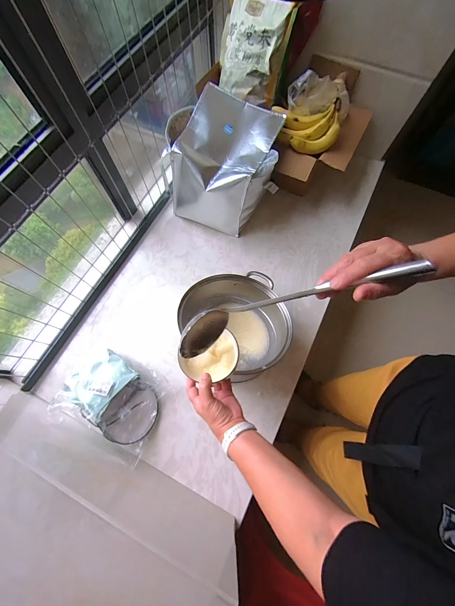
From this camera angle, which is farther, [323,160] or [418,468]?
[323,160]

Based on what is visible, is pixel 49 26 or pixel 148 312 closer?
pixel 49 26

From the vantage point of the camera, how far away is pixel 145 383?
2.427ft

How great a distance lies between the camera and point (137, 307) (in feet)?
2.882

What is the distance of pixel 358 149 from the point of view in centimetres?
105.1

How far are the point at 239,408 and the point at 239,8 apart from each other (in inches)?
43.29

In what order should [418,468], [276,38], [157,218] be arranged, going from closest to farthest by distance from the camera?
1. [418,468]
2. [276,38]
3. [157,218]

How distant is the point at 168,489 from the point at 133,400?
24.3 centimetres

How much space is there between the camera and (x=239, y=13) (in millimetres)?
734

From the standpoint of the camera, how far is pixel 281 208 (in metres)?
0.984

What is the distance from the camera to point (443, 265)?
1.060 feet

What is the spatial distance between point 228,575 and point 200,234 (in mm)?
920

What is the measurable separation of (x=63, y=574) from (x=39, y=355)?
2.026ft

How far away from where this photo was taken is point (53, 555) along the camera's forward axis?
12.93 inches

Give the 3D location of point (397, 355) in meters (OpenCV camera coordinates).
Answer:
(0.892, 0.278, 1.302)

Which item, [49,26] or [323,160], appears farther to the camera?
[323,160]

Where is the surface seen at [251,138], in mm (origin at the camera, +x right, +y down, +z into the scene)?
(77, -525, 792)

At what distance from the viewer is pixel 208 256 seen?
0.933 metres

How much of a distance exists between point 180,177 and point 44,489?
2.772 ft

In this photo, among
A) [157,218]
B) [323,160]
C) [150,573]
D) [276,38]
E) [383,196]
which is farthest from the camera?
[383,196]

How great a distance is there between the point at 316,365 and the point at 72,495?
3.859ft

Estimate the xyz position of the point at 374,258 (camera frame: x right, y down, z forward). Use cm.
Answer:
(17.2, -5.2, 29.1)

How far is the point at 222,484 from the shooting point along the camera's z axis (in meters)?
0.704
